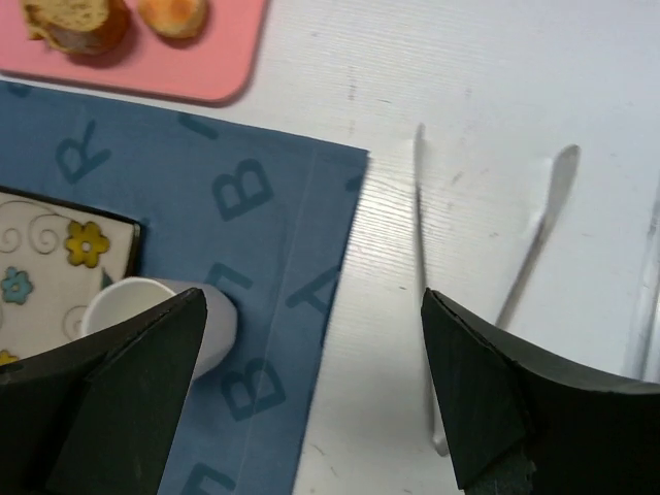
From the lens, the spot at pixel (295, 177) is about 374 mm away.
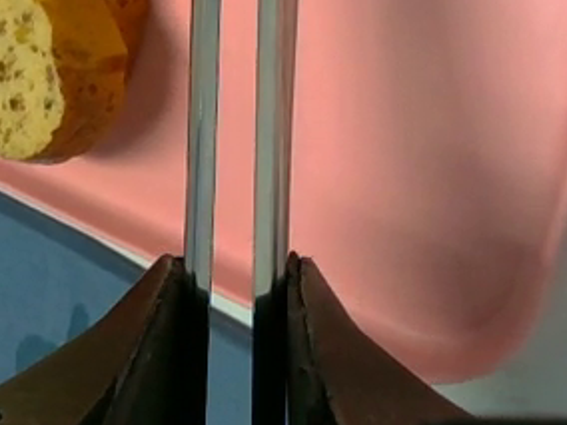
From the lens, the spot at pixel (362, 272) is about 222 mm away.
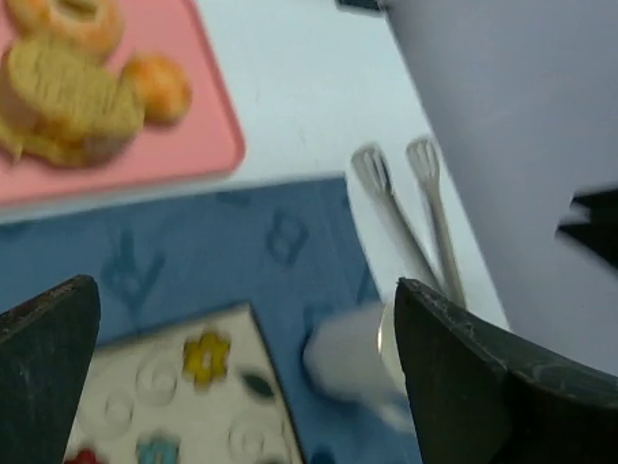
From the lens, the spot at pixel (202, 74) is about 549 mm away.
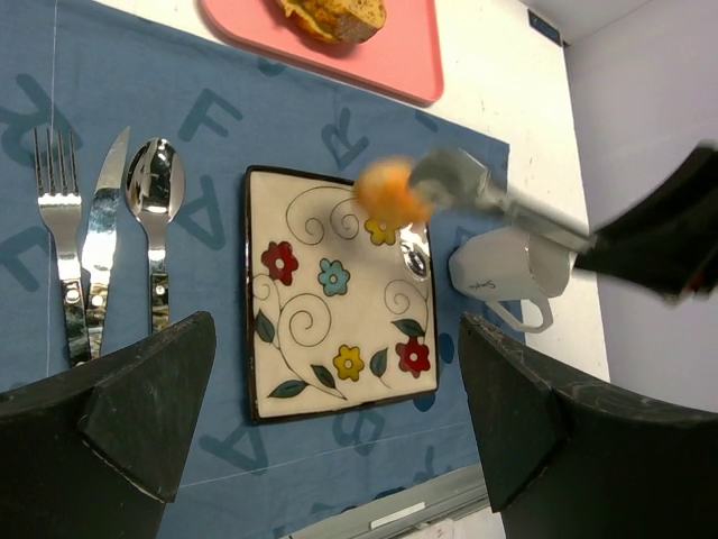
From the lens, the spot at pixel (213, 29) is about 385 mm away.
